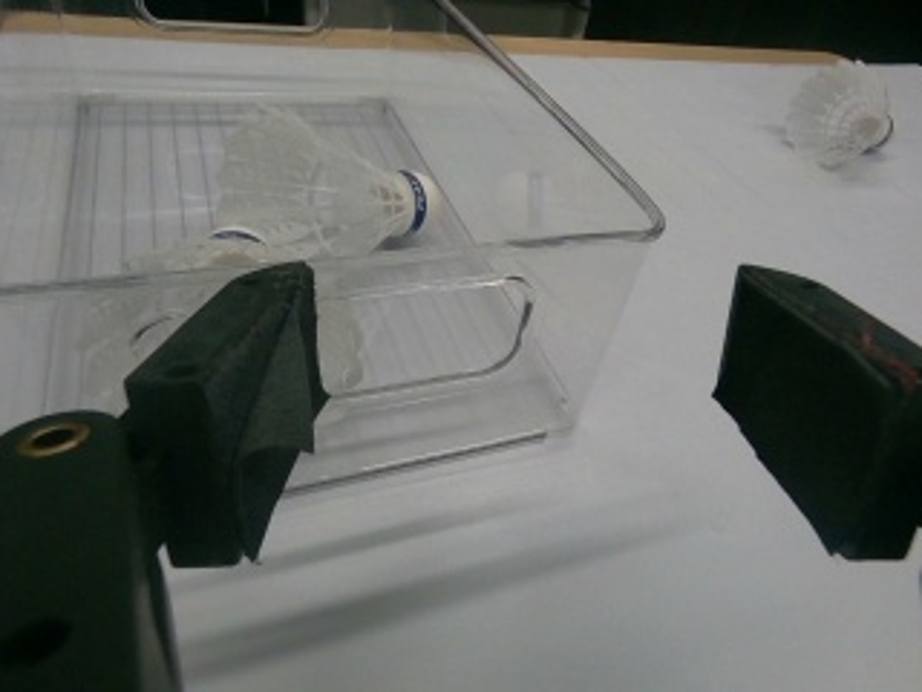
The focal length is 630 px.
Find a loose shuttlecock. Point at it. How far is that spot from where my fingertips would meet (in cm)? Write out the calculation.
Where the fingertips would meet: at (518, 319), depth: about 10.8 cm
Loose shuttlecock: at (837, 113), depth: about 41.9 cm
Ahead = object depth - fingertip depth = 41.9 - 10.8 = 31.1 cm
Right of the fingertips: about 22.9 cm
Down from the fingertips: about -15.3 cm
Distance = sqrt(ahead^2 + right^2 + down^2) = sqrt(31.1^2 + 22.9^2 + (-15.3)^2) = 41.5 cm
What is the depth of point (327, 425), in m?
0.156
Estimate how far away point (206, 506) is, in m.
0.076
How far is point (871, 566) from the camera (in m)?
0.186
